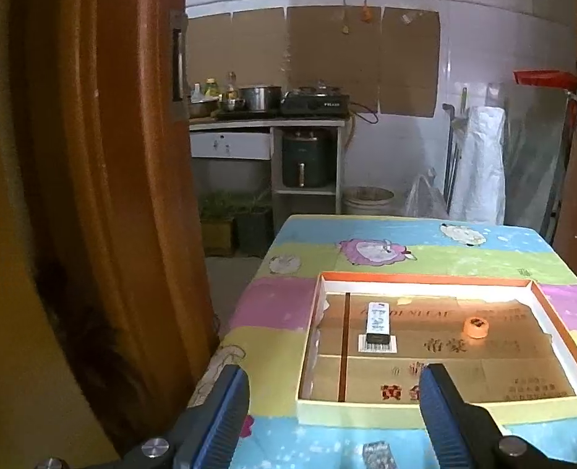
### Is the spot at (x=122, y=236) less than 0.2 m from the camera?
No

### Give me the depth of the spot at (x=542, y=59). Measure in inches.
69.4 in

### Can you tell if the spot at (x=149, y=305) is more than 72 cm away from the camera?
No

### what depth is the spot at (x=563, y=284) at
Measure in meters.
0.485 m

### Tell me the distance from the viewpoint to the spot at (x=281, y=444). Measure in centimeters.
28.3 cm

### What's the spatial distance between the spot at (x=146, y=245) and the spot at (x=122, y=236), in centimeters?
3.1 cm

